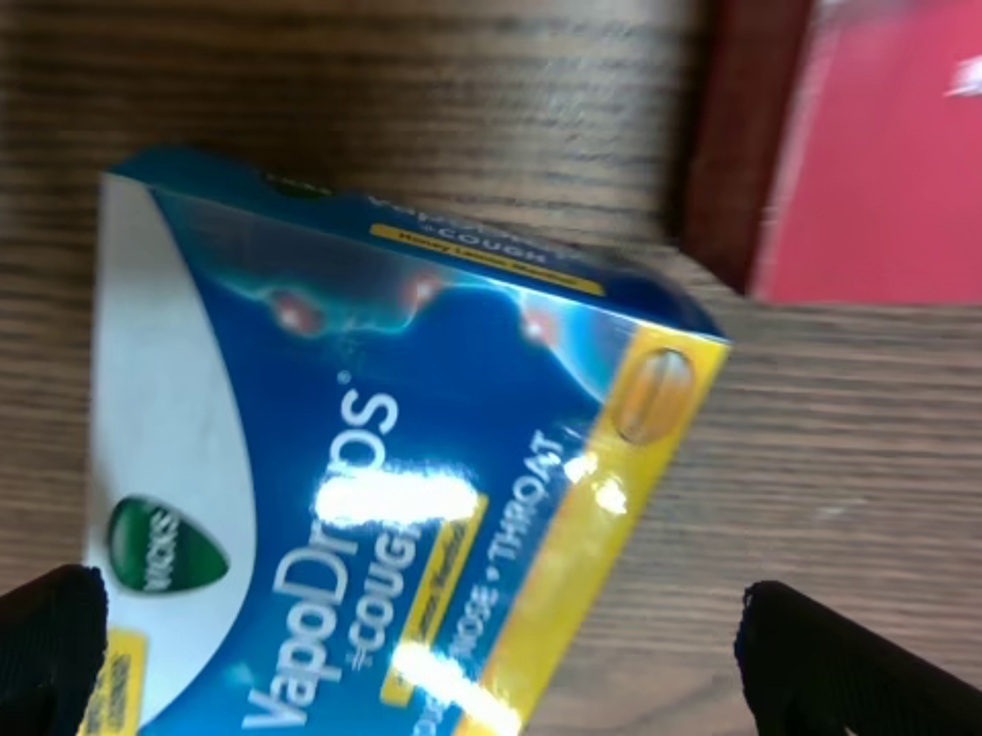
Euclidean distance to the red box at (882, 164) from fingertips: 8.0 cm
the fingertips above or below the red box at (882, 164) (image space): below
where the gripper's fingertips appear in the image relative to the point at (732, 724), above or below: above
